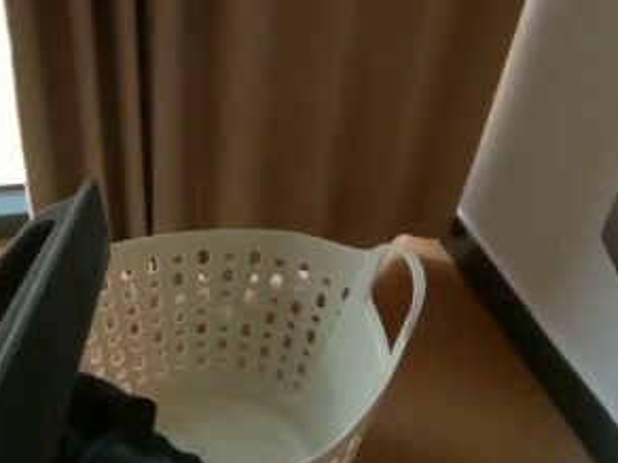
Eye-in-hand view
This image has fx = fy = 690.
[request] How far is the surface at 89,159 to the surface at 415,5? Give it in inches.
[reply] My estimate is 22.2 in.
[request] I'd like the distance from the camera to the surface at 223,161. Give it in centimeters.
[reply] That's 109.1 cm.
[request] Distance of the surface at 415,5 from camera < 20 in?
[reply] No.
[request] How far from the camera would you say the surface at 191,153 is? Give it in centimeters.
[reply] About 106.1 cm from the camera.
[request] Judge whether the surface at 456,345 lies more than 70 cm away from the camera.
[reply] Yes.
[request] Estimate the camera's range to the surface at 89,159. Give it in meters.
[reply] About 1.022 m.
